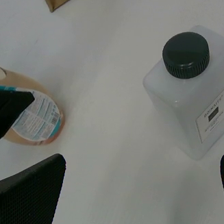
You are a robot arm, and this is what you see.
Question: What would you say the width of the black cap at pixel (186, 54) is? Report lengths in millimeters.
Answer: The black cap at pixel (186, 54): about 35 mm.

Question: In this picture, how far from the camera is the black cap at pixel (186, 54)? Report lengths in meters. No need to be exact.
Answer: Roughly 0.20 m.

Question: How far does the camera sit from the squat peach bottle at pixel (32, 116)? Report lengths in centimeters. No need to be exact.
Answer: 36 cm or so.

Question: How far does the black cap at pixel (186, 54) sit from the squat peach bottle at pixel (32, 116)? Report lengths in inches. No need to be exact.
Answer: Estimated: 10 in.

